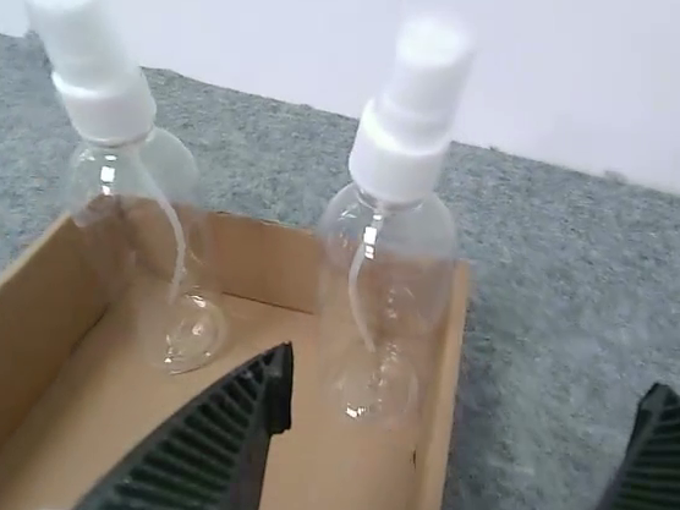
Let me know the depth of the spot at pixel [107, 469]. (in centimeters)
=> 19.8 cm
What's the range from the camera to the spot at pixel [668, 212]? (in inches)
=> 11.7 in
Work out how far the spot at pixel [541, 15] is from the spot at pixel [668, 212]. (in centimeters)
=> 12.6 cm
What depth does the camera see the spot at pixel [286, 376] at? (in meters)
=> 0.116 m
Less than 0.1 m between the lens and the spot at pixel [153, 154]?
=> no
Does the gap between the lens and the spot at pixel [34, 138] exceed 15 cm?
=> yes
